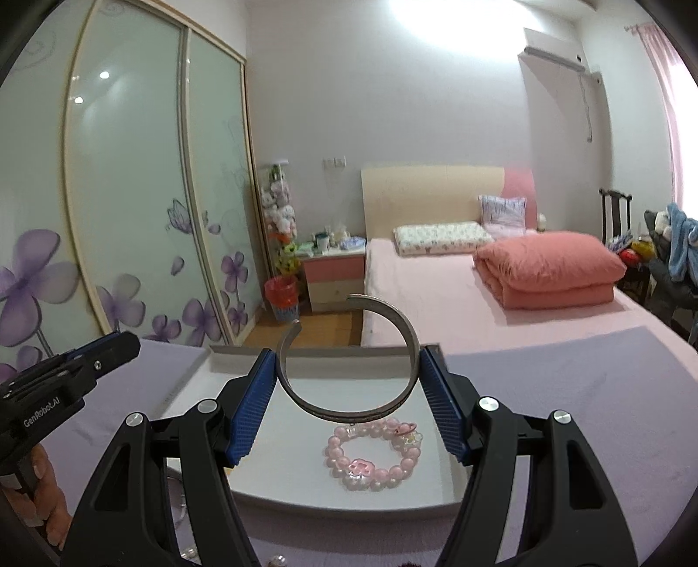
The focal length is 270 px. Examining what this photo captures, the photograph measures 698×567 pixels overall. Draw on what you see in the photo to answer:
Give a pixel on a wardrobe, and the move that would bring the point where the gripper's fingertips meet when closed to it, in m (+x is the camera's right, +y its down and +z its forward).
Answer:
(131, 210), offset (-0.963, -0.360, 0.741)

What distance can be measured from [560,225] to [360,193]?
1.904m

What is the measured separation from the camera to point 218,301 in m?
1.523

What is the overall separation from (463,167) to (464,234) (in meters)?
0.604

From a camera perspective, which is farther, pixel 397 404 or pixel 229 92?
pixel 229 92

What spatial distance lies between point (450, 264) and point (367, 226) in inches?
31.77

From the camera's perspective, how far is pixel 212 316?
1.498 m

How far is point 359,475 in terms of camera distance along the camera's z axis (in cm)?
18.9

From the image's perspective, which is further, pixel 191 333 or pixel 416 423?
pixel 191 333

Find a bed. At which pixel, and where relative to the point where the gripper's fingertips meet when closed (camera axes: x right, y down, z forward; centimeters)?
(436,297), offset (39.4, 2.6, 103.8)

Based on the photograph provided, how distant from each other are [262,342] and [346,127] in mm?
1737

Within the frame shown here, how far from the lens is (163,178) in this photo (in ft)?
3.480

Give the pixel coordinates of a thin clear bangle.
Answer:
(175, 493)

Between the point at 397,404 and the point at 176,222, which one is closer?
the point at 397,404

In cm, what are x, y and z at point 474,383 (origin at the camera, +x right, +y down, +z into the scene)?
(15.0, 12.0, 28.2)

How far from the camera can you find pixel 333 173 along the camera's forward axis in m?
2.020

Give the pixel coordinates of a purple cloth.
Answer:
(589,393)

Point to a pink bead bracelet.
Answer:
[371,456]

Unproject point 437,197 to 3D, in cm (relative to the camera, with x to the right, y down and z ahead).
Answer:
(68.5, -66.5, 193.9)

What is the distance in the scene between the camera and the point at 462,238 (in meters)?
1.646

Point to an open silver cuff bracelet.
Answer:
(349,408)

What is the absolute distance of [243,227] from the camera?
1.913 meters

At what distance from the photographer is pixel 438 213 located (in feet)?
6.475
